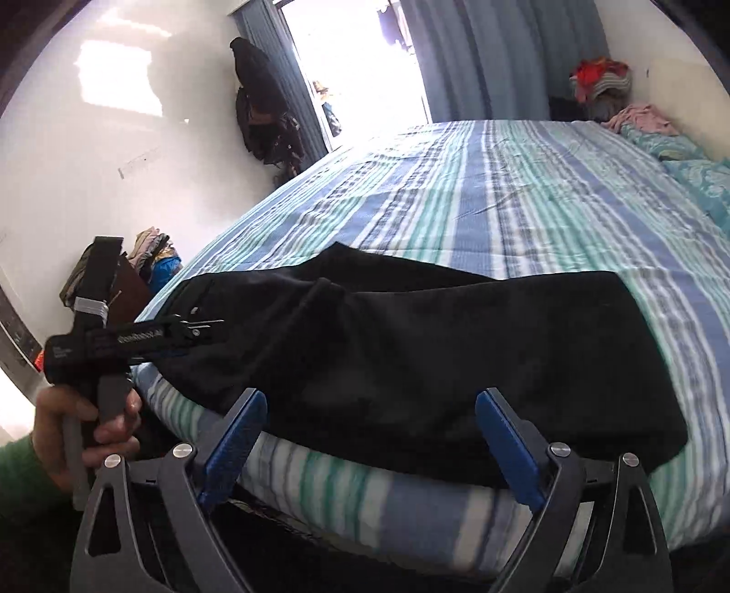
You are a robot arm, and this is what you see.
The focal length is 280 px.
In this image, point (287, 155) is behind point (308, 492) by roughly 1969 millimetres.
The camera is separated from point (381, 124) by 2656 millimetres.
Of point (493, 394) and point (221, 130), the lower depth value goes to point (493, 394).
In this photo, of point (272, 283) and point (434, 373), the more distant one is point (272, 283).
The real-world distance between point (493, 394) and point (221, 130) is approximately 2638 millimetres.
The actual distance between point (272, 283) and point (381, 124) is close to 3135 millimetres.
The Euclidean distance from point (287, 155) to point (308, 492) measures 2576 millimetres.
